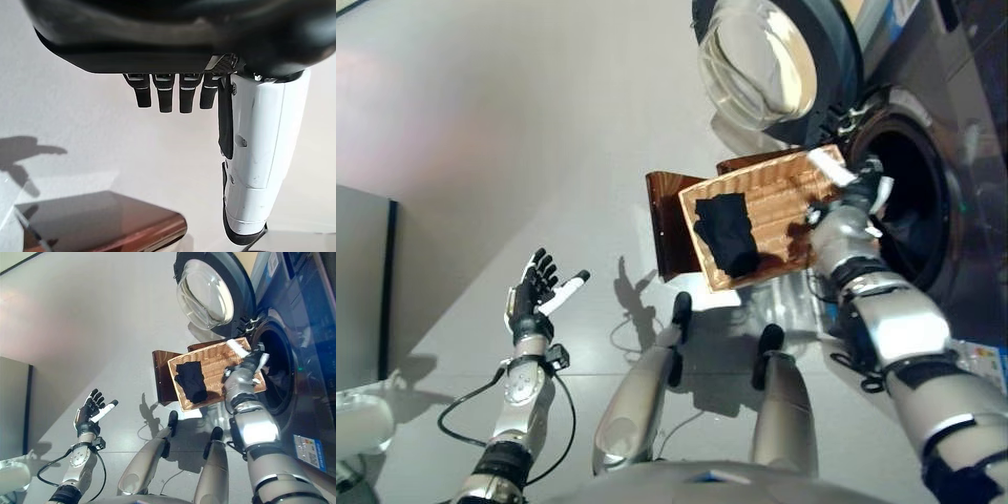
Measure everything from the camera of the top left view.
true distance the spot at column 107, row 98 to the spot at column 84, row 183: 31.5 centimeters
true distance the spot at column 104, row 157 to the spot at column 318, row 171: 145.1 centimeters
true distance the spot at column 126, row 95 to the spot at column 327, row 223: 166.8 centimeters
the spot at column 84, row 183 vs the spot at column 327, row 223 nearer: The spot at column 84, row 183
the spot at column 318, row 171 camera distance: 129.3 centimeters
